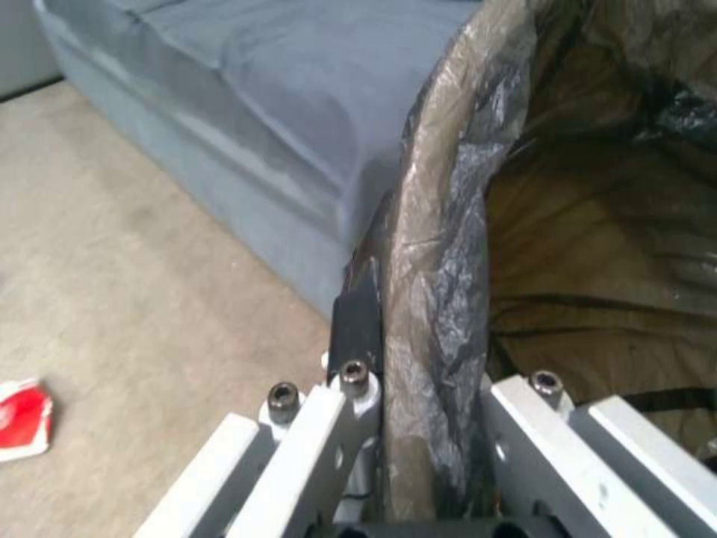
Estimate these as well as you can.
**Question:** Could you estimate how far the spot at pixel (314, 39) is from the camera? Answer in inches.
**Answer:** about 18.9 inches

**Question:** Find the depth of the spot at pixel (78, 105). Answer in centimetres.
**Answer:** about 104.4 centimetres

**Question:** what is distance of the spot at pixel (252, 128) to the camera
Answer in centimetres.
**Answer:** about 45.4 centimetres

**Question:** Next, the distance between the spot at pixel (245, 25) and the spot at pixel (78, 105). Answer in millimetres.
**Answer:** about 827 millimetres

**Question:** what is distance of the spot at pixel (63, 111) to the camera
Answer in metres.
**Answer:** about 1.026 metres

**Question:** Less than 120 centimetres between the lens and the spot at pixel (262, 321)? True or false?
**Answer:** true

